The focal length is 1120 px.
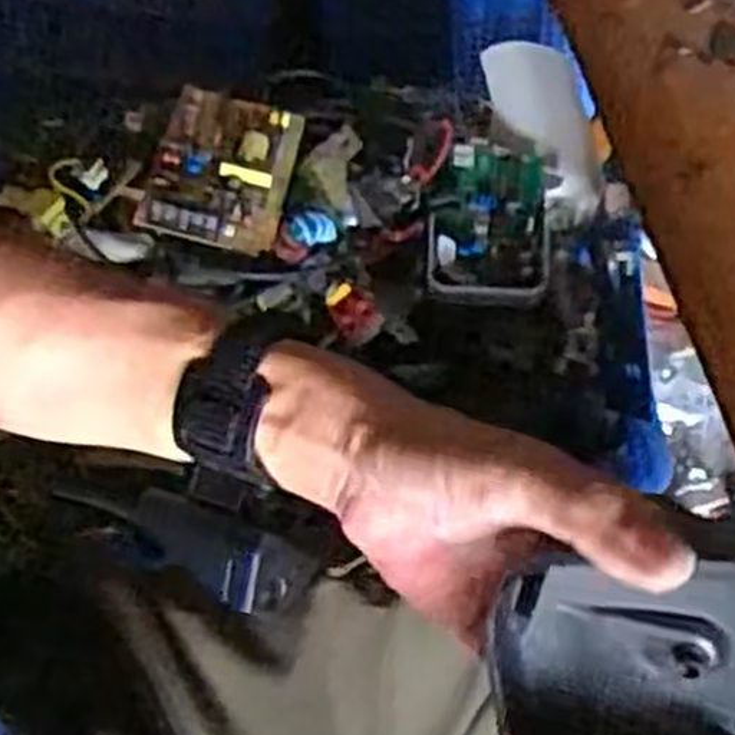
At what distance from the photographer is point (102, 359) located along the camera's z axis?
0.43 meters

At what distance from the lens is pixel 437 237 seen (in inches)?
33.71

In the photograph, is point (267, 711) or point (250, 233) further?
point (250, 233)

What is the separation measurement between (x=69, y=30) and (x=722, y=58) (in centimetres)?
101.7

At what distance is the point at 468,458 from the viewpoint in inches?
12.93

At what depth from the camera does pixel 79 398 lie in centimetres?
43.7

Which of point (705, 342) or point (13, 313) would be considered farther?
point (705, 342)

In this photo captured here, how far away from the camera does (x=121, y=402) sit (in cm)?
43.0

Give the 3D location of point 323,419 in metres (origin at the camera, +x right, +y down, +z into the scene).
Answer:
(-0.015, 0.018, 0.381)

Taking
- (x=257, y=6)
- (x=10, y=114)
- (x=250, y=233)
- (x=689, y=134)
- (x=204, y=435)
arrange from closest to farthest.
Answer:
(x=204, y=435)
(x=689, y=134)
(x=250, y=233)
(x=257, y=6)
(x=10, y=114)

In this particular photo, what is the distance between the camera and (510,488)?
313 millimetres

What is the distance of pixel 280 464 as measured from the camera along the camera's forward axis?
1.328ft

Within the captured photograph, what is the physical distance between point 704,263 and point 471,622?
23.6 cm

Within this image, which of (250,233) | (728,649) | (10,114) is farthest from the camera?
(10,114)

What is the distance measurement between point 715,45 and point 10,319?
390 millimetres

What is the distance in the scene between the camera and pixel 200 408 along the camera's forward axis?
0.41 metres

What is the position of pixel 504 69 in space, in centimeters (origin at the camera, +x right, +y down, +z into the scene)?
(12.4, -26.9, 100.6)

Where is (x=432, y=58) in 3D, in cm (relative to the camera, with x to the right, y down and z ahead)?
(8.0, -37.7, 135.6)

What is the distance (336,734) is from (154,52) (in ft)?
3.39

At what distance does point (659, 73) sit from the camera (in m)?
0.60

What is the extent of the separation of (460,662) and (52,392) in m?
0.27

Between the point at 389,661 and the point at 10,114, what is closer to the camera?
the point at 389,661

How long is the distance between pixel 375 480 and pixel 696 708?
12.0 centimetres
